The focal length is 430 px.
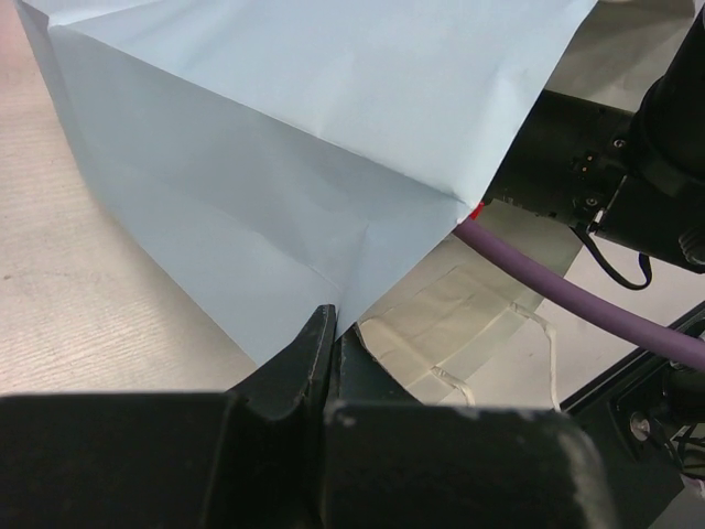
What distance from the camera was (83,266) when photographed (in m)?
0.297

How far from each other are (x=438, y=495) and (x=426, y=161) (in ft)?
0.288

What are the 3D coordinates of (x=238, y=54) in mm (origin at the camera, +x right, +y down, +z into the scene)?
(-37, -71, 143)

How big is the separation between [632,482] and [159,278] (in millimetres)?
503

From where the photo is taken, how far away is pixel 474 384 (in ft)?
1.315

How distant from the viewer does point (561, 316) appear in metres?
0.468

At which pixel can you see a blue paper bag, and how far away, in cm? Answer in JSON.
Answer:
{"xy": [275, 143], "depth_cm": 13.5}

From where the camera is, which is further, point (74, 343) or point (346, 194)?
point (74, 343)

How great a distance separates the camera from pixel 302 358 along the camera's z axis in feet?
0.320

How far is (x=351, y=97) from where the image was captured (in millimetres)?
119

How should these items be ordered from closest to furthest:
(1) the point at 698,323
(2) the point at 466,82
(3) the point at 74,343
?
(2) the point at 466,82, (3) the point at 74,343, (1) the point at 698,323

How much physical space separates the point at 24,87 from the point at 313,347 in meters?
0.341

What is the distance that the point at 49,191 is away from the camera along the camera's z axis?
0.984 feet

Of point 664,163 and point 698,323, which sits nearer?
point 664,163

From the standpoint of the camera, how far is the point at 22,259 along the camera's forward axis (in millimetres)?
283

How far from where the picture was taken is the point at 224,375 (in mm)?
316

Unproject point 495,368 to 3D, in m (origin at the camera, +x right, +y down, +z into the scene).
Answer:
(0.139, 0.095, 0.414)

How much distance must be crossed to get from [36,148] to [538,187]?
13.01 inches
